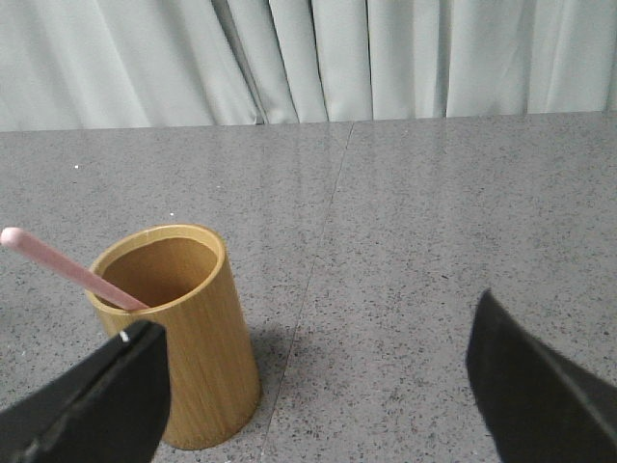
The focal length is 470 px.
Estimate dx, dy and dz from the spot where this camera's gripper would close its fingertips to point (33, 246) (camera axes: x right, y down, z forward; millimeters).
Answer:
(-108, -22, 69)

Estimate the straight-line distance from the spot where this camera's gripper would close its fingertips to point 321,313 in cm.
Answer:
29.8

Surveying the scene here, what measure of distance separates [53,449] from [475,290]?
38.8 centimetres

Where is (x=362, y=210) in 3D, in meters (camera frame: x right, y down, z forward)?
(0.064, -0.011, 0.533)

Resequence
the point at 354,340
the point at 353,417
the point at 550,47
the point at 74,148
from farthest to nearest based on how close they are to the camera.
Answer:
the point at 74,148
the point at 550,47
the point at 354,340
the point at 353,417

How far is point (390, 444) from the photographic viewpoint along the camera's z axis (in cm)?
30.7

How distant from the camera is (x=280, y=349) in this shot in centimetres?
38.3

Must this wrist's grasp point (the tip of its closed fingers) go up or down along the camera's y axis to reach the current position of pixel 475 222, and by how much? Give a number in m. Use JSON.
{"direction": "up", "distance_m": 0.030}

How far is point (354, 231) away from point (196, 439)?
261 millimetres

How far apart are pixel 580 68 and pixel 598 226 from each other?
28.4 centimetres

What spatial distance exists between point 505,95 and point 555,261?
33.9cm

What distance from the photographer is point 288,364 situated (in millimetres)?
370

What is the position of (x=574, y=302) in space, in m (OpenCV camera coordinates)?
(0.217, 0.066, 0.387)

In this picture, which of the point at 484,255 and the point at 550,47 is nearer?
the point at 484,255

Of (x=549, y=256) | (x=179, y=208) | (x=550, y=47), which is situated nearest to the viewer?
(x=549, y=256)

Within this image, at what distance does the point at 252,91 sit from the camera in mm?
747

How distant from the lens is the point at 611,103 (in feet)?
2.175

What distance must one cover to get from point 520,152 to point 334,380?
401mm

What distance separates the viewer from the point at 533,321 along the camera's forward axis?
375 mm

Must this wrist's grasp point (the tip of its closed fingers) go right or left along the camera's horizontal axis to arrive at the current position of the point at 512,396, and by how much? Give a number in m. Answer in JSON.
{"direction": "right", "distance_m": 0.037}

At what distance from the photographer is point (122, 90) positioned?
0.799 meters

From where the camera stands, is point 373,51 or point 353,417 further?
point 373,51

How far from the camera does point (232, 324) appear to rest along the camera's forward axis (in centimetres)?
29.6

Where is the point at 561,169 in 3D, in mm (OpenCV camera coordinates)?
(297, -59, 555)

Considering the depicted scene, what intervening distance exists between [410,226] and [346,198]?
93mm

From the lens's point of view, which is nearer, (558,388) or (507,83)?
(558,388)

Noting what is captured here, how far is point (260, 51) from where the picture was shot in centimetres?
70.4
